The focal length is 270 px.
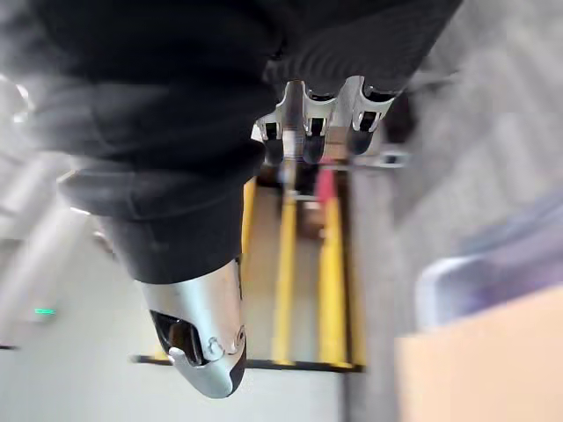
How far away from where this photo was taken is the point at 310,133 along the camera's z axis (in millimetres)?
163

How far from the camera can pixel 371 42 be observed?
61 mm

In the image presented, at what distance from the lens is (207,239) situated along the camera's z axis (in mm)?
67

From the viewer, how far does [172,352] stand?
3.88 inches

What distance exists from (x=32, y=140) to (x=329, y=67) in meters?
0.067

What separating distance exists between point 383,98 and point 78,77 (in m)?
0.102

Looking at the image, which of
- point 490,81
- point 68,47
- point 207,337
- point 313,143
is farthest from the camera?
point 490,81

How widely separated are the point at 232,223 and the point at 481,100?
1203mm

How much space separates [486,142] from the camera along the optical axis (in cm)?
89.9

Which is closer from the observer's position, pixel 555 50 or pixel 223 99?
pixel 223 99

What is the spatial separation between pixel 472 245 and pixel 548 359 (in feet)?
0.511

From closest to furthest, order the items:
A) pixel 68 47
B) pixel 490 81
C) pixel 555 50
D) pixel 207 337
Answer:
pixel 68 47
pixel 207 337
pixel 555 50
pixel 490 81

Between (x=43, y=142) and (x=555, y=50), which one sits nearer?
(x=43, y=142)

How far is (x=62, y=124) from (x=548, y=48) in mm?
1119

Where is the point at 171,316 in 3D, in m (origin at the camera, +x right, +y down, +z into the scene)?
(-0.032, 0.030, 0.084)

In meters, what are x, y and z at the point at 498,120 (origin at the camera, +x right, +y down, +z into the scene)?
(0.727, -0.326, 0.858)

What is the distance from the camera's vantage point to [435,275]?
1.296 ft

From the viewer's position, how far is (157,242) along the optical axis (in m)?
0.063

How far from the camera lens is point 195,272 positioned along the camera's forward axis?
0.234 feet

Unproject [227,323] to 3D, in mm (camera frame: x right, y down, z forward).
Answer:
(-16, 36, 93)

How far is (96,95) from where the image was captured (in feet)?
0.147

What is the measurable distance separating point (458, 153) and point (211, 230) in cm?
121.9
